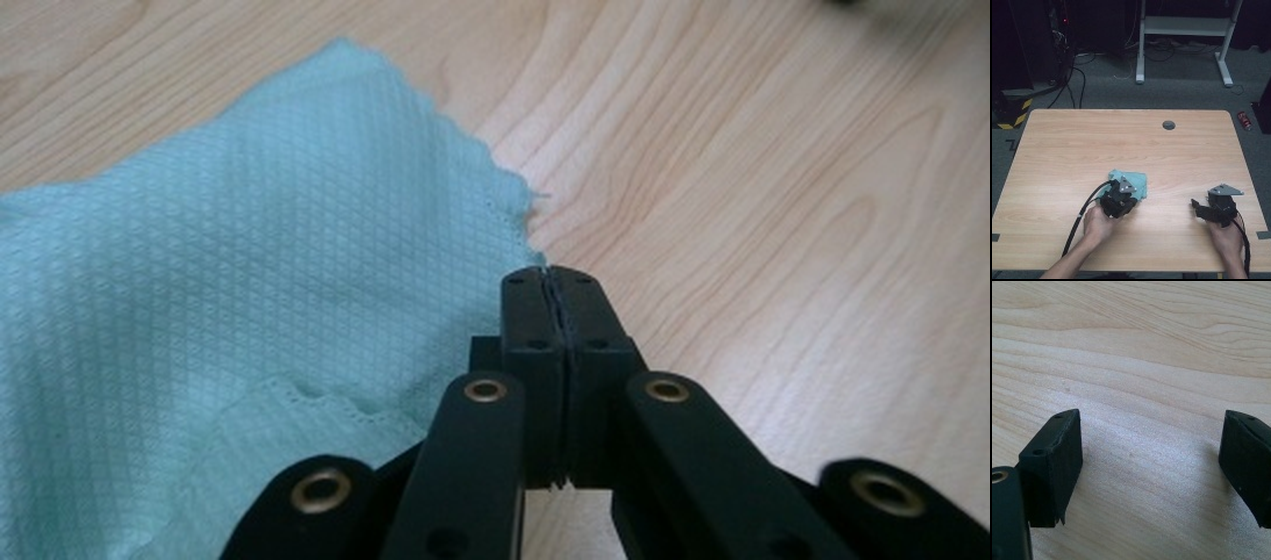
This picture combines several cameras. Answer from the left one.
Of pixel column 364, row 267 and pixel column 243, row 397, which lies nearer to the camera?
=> Pixel column 243, row 397.
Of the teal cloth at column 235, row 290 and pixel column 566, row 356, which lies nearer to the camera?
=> Pixel column 566, row 356.
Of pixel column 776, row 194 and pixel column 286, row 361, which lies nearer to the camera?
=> Pixel column 286, row 361.
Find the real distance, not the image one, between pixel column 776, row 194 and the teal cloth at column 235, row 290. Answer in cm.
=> 14.9 cm.
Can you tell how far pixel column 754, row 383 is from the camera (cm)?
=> 13.0 cm.
